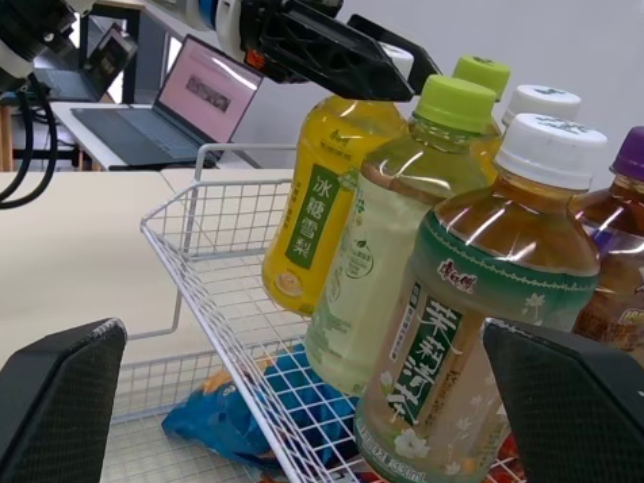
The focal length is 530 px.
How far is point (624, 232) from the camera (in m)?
0.205
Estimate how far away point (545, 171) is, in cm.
17.8
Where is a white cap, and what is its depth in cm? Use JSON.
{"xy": [548, 149], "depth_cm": 17.9}
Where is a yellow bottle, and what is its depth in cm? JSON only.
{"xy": [342, 129], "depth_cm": 26.8}
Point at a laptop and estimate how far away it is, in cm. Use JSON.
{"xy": [207, 91], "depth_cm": 131.1}
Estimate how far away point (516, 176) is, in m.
0.185
